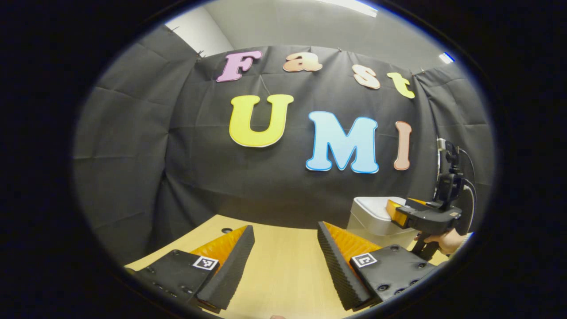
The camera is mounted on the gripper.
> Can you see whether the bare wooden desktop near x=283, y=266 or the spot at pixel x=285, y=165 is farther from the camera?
The spot at pixel x=285, y=165 is farther.
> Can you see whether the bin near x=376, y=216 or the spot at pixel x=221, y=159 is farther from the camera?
The spot at pixel x=221, y=159 is farther.
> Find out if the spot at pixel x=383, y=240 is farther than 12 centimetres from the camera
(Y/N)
Y.
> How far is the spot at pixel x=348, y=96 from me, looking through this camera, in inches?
I'd estimate 28.9 inches.
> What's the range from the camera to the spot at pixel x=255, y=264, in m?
0.399 metres.
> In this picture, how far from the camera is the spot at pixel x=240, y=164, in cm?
The depth is 74.1 centimetres.
